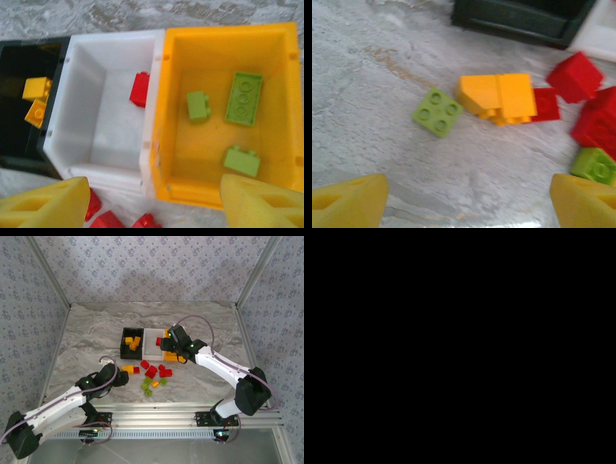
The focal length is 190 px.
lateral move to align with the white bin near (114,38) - 44 mm to the left
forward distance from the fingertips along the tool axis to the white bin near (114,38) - 159 mm
